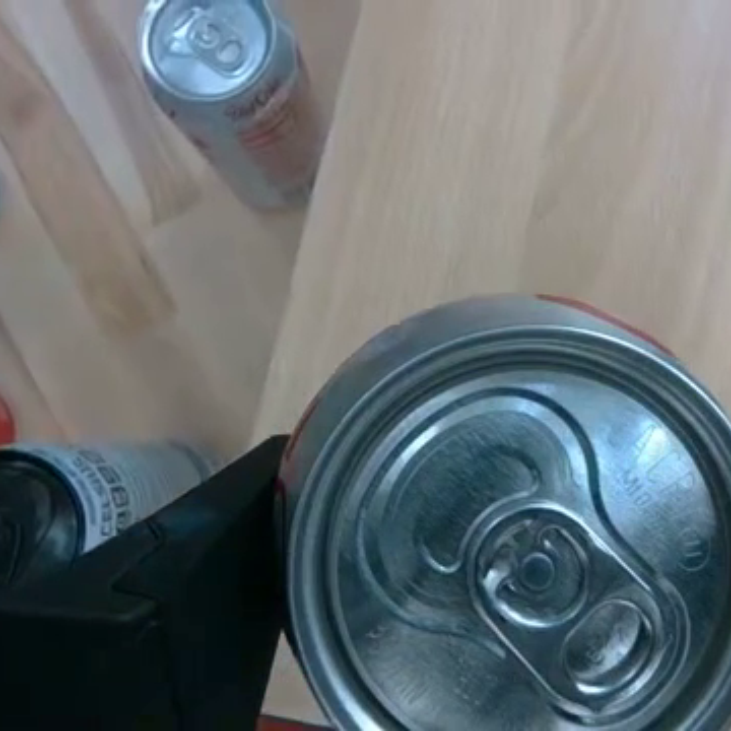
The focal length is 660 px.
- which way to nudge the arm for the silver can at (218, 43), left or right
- To center on the silver can at (218, 43), the arm must translate left.
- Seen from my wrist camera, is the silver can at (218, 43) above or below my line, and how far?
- According to the wrist camera, the silver can at (218, 43) sits relative to the claw's center line at 81mm up.
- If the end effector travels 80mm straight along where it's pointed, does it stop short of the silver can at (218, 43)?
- yes
